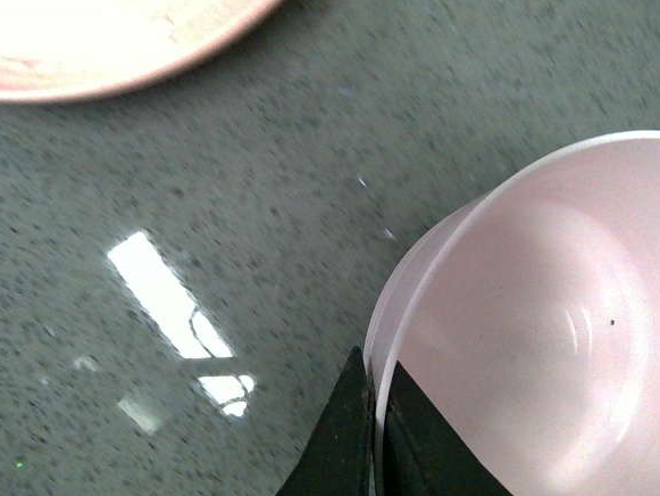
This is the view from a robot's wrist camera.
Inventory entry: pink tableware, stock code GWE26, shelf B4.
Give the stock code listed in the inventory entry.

GWE26

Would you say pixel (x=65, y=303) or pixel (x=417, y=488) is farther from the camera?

It would be pixel (x=65, y=303).

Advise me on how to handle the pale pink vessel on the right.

Hold it gently and avoid knocking it.

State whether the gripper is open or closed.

The gripper is closed on the rim of the pale pink vessel.

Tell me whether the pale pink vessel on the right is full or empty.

It looks empty apart from a tiny dark speck.

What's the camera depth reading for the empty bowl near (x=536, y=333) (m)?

Depth: 0.146 m.

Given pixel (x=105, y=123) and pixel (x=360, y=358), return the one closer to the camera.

Pixel (x=360, y=358) is closest.

